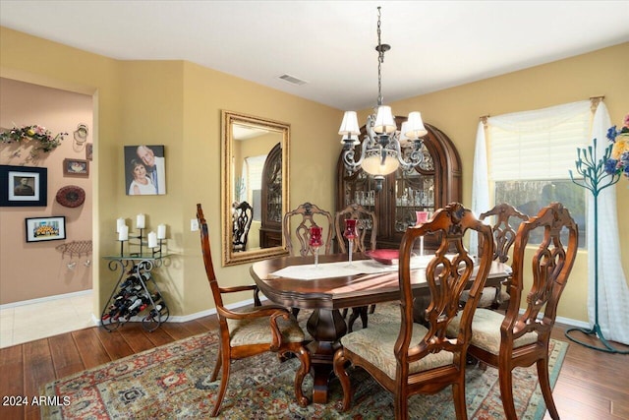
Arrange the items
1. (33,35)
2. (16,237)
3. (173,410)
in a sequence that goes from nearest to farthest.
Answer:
(173,410), (33,35), (16,237)

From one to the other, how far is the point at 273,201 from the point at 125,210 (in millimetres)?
1679

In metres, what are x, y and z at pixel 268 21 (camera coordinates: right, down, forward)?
(-0.37, -1.52, 2.59)

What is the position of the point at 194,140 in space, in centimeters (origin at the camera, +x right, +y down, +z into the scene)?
(-128, -74, 342)

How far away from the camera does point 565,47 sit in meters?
3.00

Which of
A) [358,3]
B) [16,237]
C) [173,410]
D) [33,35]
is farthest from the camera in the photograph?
[16,237]

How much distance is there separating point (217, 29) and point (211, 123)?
1067 millimetres

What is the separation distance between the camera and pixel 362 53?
10.3 ft

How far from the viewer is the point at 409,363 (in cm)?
151

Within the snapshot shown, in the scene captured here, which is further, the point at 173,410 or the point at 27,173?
the point at 27,173

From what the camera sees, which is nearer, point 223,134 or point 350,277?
point 350,277

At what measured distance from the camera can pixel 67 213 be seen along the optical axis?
4.26 meters

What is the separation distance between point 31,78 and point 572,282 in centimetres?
549

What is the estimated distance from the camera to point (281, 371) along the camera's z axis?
7.76ft

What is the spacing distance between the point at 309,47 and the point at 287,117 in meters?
1.35

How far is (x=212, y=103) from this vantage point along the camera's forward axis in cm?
356

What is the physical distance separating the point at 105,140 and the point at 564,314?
5.00 m

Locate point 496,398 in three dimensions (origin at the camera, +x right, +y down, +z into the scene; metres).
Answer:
(1.16, 1.20, 2.04)

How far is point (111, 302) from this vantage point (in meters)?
3.31

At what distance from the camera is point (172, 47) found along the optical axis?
3061 millimetres

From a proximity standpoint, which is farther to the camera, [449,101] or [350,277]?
[449,101]

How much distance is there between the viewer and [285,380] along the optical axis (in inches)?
88.4

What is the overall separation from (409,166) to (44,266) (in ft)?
15.0
